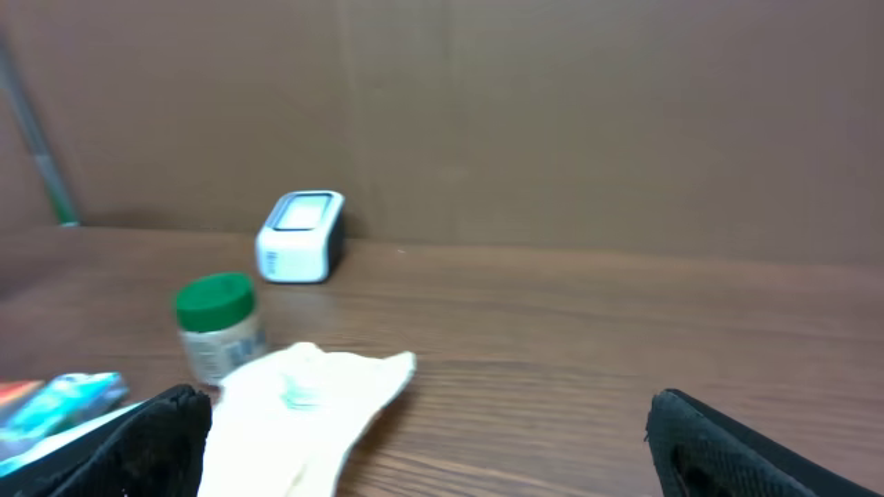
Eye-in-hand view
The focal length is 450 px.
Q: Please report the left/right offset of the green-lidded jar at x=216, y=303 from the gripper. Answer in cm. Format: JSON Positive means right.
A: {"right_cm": -18.7}
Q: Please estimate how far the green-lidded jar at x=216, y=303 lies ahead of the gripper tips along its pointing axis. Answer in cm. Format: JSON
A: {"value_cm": 24.7}
